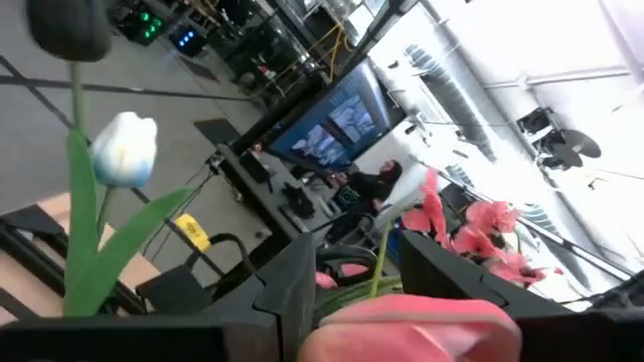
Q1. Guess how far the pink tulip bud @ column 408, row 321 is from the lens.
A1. roughly 5.7 cm

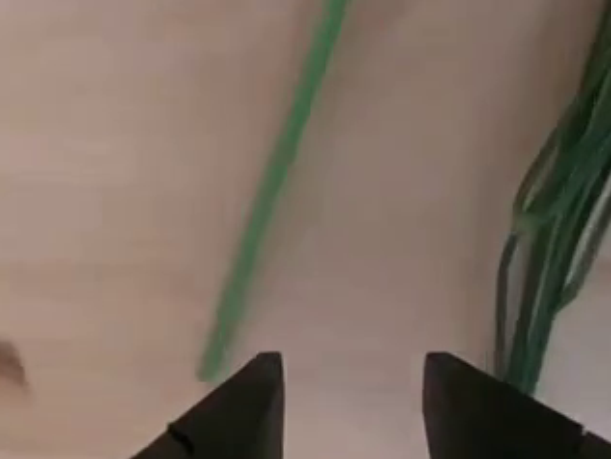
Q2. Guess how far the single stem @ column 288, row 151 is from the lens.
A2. roughly 13.3 cm

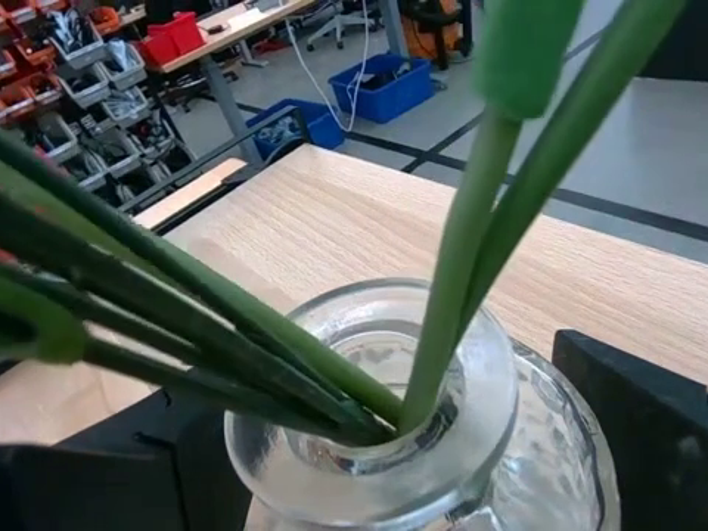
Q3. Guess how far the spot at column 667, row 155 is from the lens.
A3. roughly 165.5 cm

